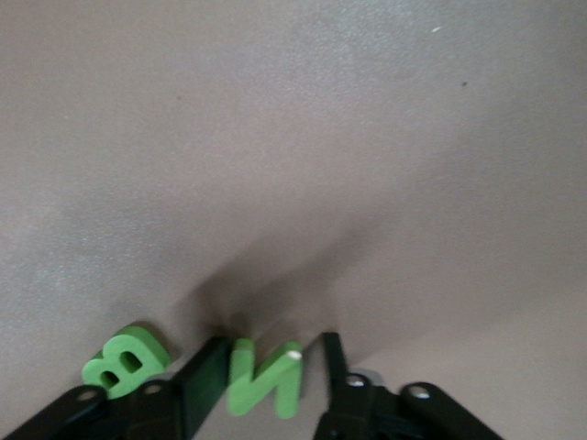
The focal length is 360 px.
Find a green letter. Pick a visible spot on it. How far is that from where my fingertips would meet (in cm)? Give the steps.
Where the fingertips would meet: at (272, 350), depth ≈ 16.4 cm
Green letter: at (280, 371), depth ≈ 14.1 cm
Forward = object depth - fingertip depth = 14.1 - 16.4 = -2.3 cm
Right of the fingertips ≈ 0.5 cm
Down from the fingertips ≈ 0.0 cm
Distance = √(forward² + right² + down²) = √((-2.3)² + 0.5² + 0.0²) = 2.4 cm
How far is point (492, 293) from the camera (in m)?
0.153
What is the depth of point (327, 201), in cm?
14.2
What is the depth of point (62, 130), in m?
0.132
